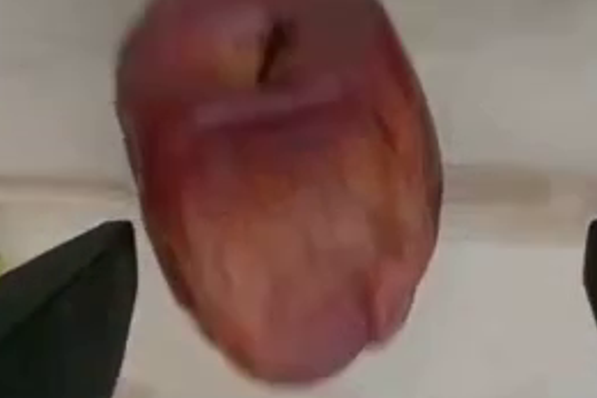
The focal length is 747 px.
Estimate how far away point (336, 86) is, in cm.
12.2
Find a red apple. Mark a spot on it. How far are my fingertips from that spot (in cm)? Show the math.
Where the fingertips would meet: pixel (367, 248), depth ≈ 11.0 cm
Red apple: pixel (281, 166), depth ≈ 11.7 cm
Ahead = object depth - fingertip depth = 11.7 - 11.0 = 0.7 cm
Right of the fingertips ≈ -1.3 cm
Down from the fingertips ≈ -1.1 cm
Distance = √(ahead² + right² + down²) = √(0.7² + (-1.3)² + (-1.1)²) = 1.8 cm
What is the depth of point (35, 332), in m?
0.07
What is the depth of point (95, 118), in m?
0.17
